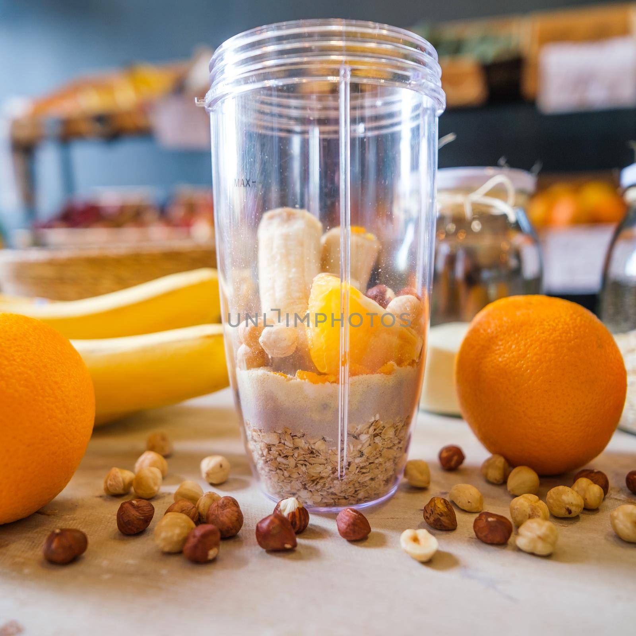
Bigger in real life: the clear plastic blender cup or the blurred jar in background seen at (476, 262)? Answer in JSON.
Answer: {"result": "clear plastic blender cup"}
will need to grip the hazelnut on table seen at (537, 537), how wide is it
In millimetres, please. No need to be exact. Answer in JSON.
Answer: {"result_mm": 13}
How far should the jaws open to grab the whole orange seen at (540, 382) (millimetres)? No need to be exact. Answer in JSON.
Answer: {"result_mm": 77}
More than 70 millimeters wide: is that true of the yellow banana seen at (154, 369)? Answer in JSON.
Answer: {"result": false}
